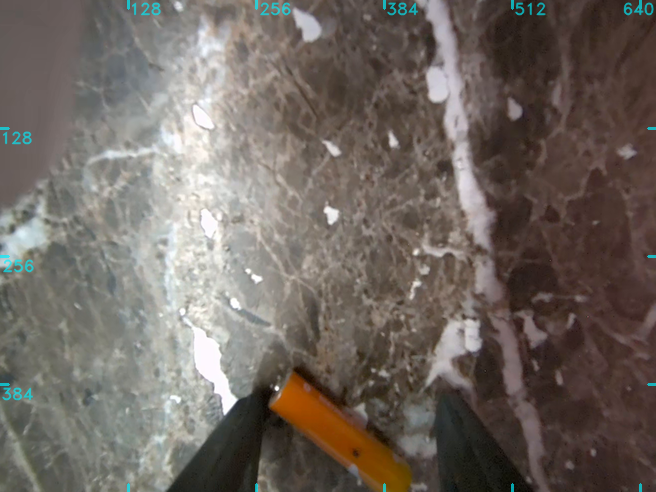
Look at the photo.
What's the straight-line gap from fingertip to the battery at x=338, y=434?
5 mm

